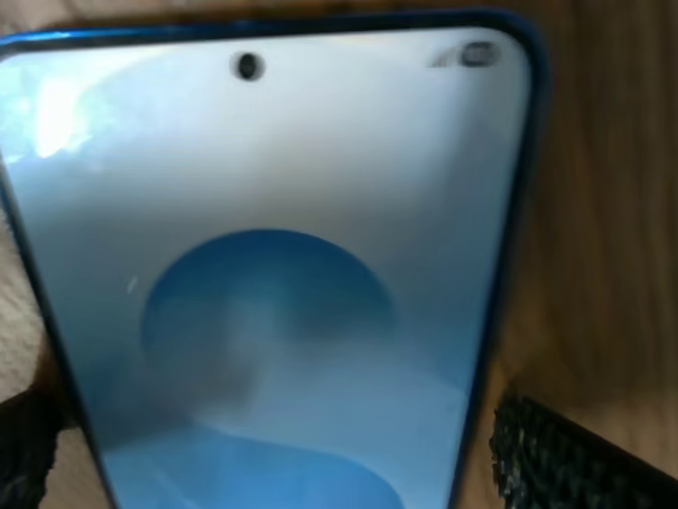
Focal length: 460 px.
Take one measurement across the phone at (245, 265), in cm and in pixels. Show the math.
Physical size ≈ 7.9 cm
Endpoints: (29, 273), (504, 257)
Size in pixels = √((504 − 29)² + (273 − 257)²) = 475 px
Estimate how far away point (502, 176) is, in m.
0.069
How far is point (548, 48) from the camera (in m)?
0.066
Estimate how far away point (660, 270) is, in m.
0.085
